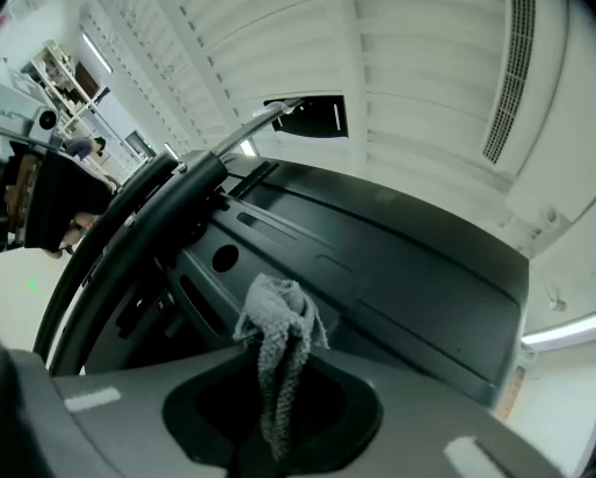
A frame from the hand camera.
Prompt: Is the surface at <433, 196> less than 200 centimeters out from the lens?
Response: yes

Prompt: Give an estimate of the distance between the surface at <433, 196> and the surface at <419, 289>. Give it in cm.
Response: 167.7

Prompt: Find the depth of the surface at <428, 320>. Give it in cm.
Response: 16.3

